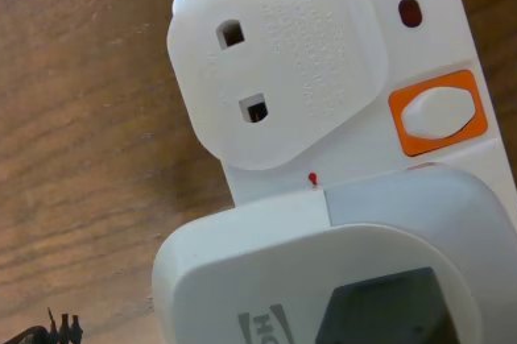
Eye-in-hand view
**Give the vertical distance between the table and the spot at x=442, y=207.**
Measured up from the table, the spot at x=442, y=207 is at 5.6 cm.

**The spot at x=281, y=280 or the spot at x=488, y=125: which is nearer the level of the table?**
The one that's lower is the spot at x=488, y=125.

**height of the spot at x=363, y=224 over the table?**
Relative to the table, the height of the spot at x=363, y=224 is 5.9 cm.

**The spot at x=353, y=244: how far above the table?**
Relative to the table, the height of the spot at x=353, y=244 is 6.0 cm.

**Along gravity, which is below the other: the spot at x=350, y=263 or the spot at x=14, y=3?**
Of the spot at x=350, y=263 and the spot at x=14, y=3, the spot at x=14, y=3 is lower.

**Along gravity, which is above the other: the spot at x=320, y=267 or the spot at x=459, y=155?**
Of the spot at x=320, y=267 and the spot at x=459, y=155, the spot at x=320, y=267 is higher.

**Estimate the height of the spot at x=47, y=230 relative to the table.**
The spot at x=47, y=230 is 0.0 cm above the table.

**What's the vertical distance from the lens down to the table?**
The lens's height over the table is 13.0 cm.

